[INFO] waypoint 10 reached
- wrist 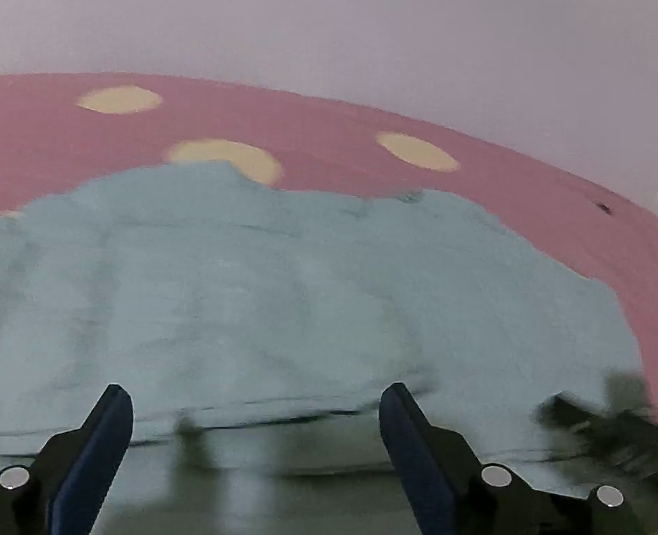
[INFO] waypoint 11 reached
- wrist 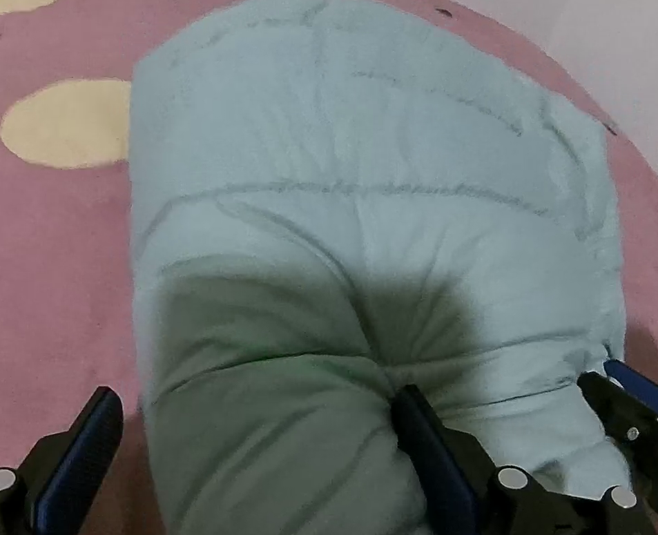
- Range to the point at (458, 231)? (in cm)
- About 14.8 cm.
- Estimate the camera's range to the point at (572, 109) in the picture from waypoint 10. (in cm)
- About 70.6 cm.
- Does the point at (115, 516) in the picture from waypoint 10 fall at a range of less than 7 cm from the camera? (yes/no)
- No.
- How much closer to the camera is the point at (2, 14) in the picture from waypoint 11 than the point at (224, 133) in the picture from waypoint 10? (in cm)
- 21.5 cm.
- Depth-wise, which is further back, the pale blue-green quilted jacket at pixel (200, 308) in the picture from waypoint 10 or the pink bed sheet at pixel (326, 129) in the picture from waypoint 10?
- The pink bed sheet.
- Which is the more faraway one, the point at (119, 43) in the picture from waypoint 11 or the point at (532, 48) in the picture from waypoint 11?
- The point at (532, 48) in the picture from waypoint 11.
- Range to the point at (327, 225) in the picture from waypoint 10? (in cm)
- About 36.5 cm.
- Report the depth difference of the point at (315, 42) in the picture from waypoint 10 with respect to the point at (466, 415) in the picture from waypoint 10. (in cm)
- About 39.4 cm.
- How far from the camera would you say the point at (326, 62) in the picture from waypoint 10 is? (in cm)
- About 65.6 cm.
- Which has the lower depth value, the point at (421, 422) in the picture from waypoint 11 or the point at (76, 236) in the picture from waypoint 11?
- The point at (421, 422) in the picture from waypoint 11.
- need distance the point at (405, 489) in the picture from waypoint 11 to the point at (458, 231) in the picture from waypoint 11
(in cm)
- About 9.2 cm.
